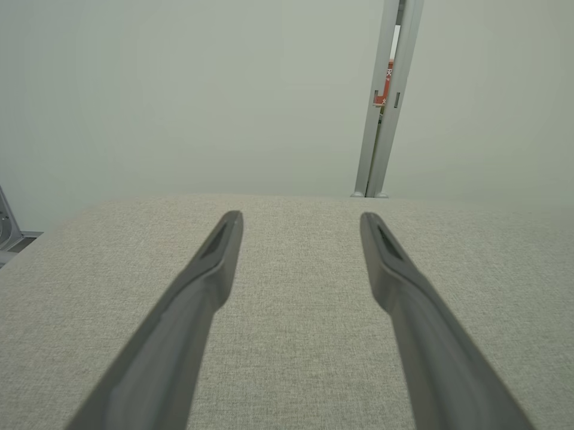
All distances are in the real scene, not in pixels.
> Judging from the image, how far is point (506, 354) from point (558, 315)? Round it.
9 cm.
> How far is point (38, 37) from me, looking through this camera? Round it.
60 cm.
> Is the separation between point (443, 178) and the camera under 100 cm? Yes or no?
Yes.
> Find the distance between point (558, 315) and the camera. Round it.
26 cm.
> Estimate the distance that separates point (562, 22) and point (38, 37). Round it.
114 cm.
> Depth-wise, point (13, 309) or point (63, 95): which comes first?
Point (13, 309).
